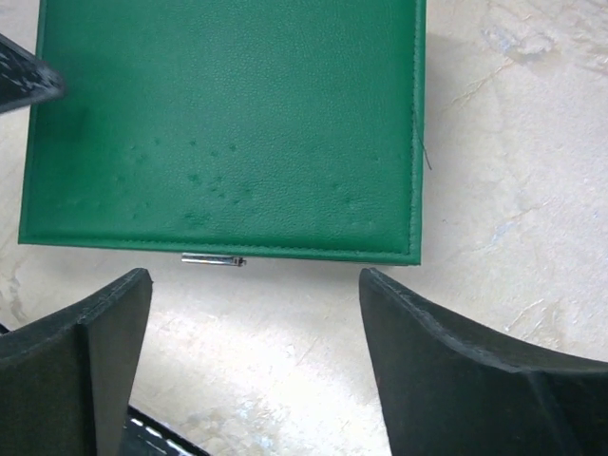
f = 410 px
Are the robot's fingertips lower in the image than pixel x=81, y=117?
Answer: yes
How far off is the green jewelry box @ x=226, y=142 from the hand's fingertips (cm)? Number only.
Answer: 10
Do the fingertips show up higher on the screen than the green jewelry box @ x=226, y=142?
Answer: no
